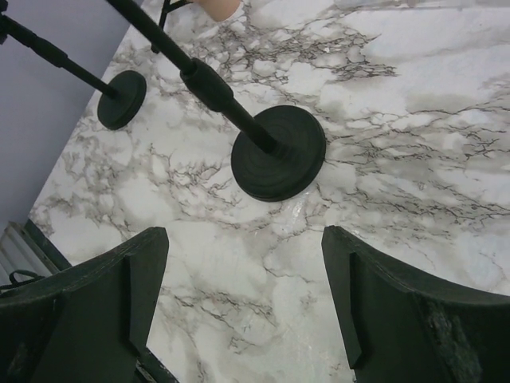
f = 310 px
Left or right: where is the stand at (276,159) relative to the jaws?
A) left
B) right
B
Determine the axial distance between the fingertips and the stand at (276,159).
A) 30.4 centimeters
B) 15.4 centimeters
B
